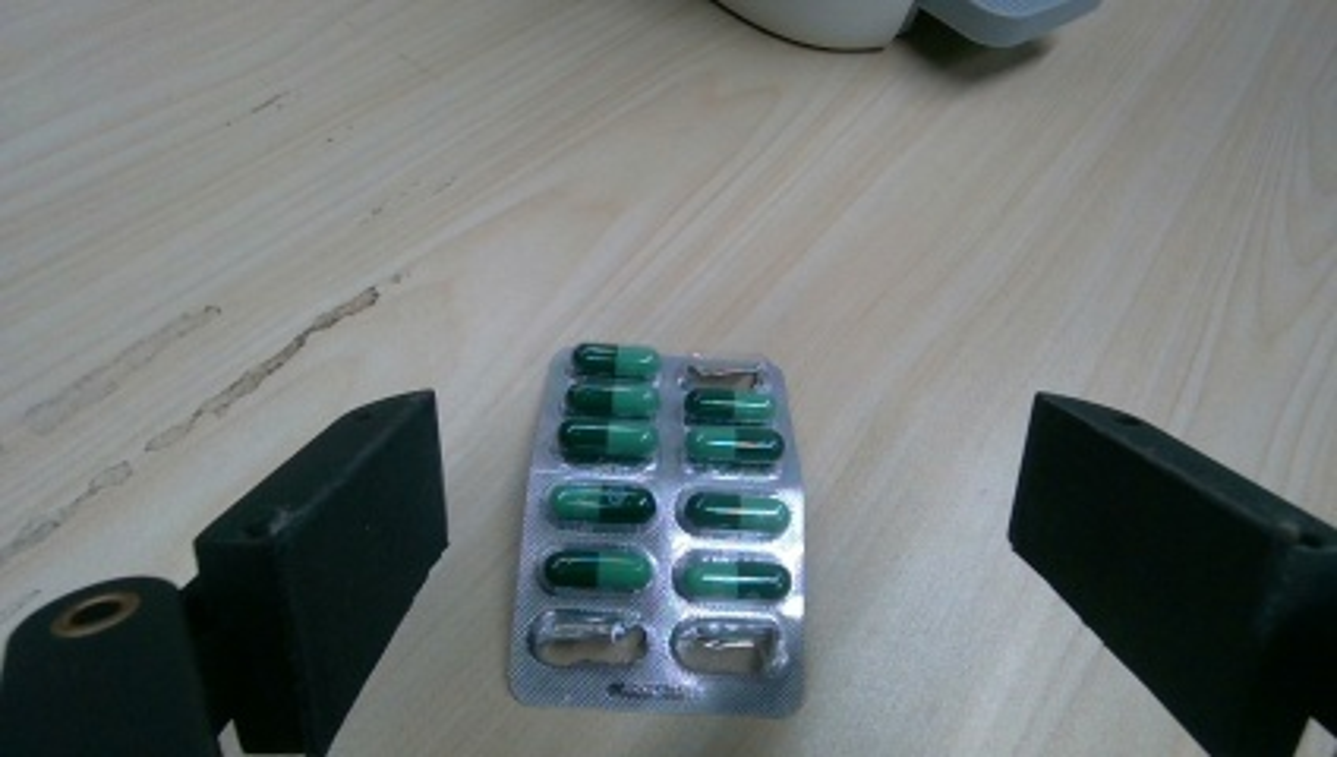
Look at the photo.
width of the pill pack, in millimetres?
57
